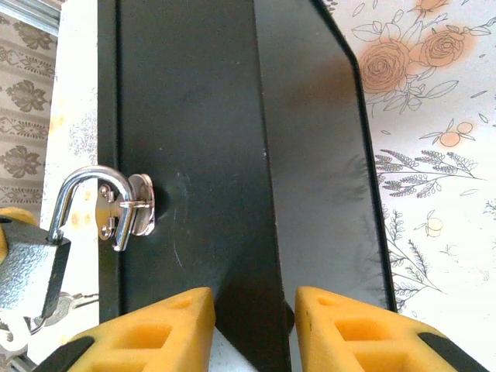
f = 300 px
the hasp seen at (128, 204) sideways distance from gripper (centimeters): left: 4.4
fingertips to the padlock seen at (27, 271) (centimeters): left: 7.6 / up: 0.3 / forward: 1.0
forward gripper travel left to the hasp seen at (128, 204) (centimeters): 2.3
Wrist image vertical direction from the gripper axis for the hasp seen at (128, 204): up
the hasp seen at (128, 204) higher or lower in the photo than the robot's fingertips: higher
